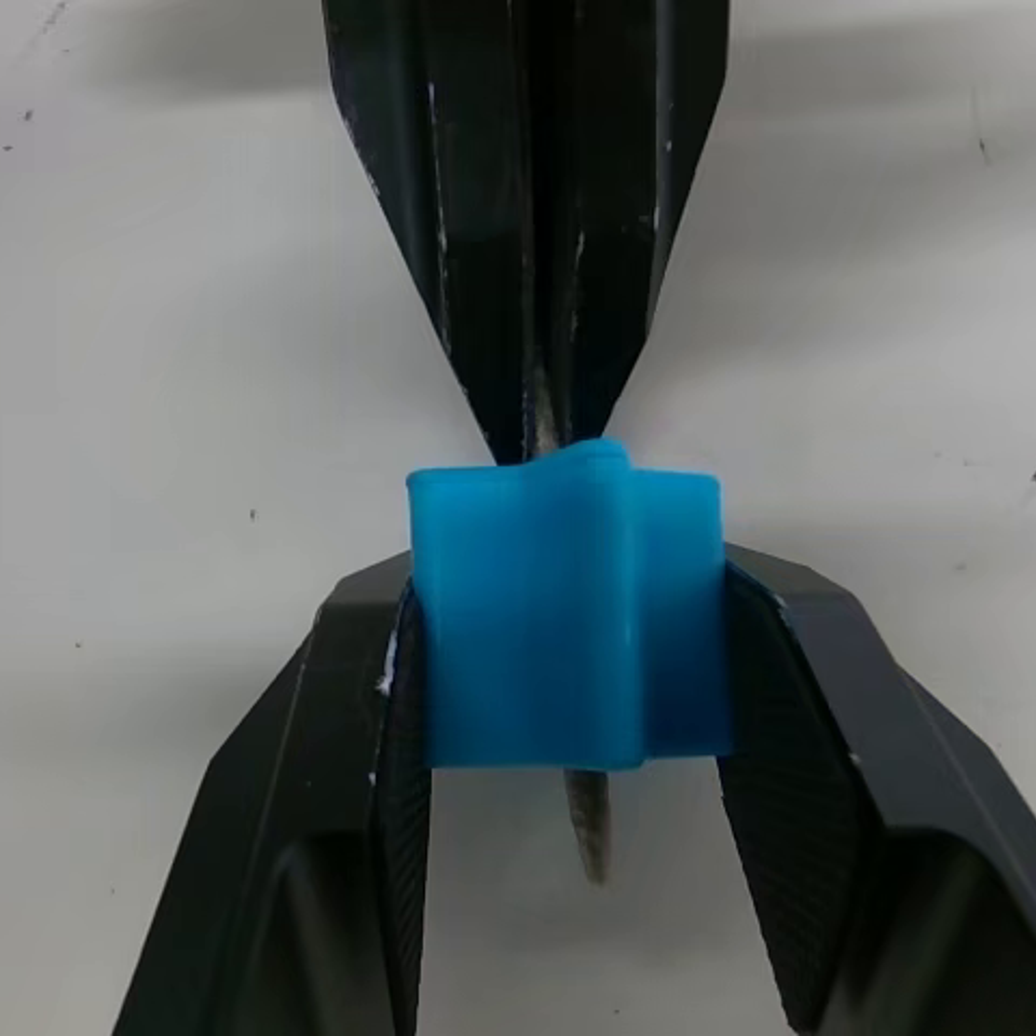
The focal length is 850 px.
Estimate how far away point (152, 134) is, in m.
0.118
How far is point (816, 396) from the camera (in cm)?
10.5
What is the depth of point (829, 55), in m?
0.116
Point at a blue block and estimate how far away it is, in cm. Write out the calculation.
Location: (566, 570)
Edge pixels: (562, 451), (578, 766)
Apparent span = sqrt((578 - 562)^2 + (766 - 451)^2) = 315 px
Physical span: about 2.9 cm
Depth = focal length * physical span / apparent span = 850 * 2.9 / 315 = 7.8 cm
